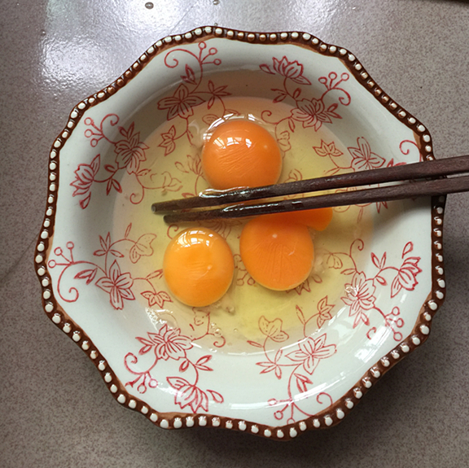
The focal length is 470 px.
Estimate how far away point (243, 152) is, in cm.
23.9
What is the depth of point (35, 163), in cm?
25.9
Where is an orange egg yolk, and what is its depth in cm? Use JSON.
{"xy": [241, 156], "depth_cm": 23.9}
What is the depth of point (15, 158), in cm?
26.0
